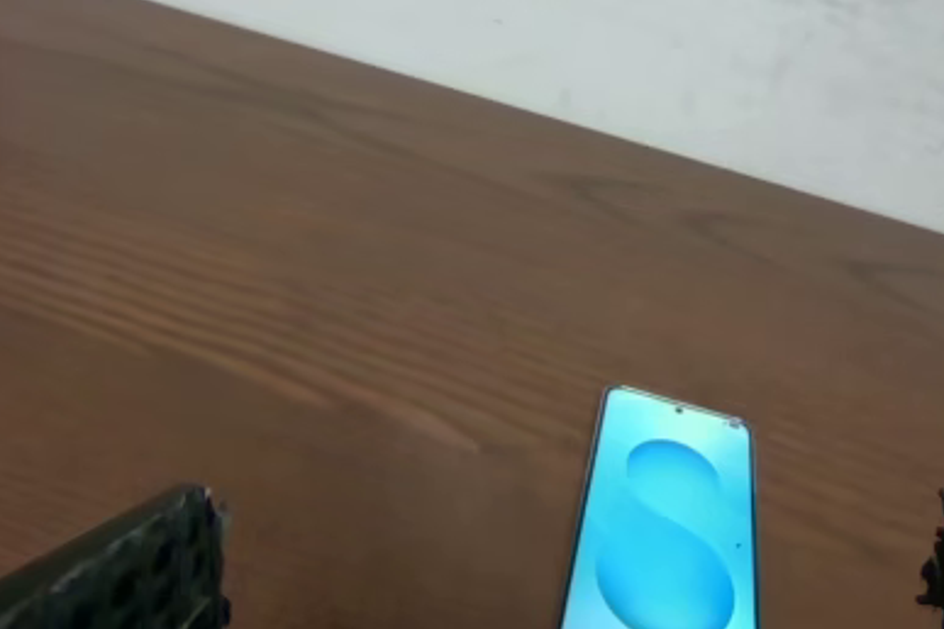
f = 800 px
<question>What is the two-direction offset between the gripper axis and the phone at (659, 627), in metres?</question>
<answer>right 0.029 metres; down 0.156 metres</answer>
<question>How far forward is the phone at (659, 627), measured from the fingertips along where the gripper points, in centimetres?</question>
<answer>11.2 centimetres</answer>
